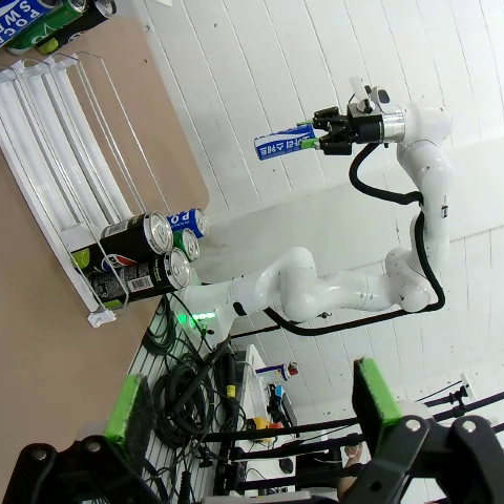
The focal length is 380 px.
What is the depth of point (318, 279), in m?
1.018
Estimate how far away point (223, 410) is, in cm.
113.6
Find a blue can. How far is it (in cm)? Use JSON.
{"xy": [11, 16], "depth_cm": 30.5}
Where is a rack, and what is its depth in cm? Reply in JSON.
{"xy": [44, 105], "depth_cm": 46.8}
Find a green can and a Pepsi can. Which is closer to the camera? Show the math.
Green can: pixel (186, 242), depth ≈ 54.2 cm
Pepsi can: pixel (130, 240), depth ≈ 43.9 cm
Comparison: 43.9 < 54.2
Answer: Pepsi can
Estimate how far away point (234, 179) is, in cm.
205.1
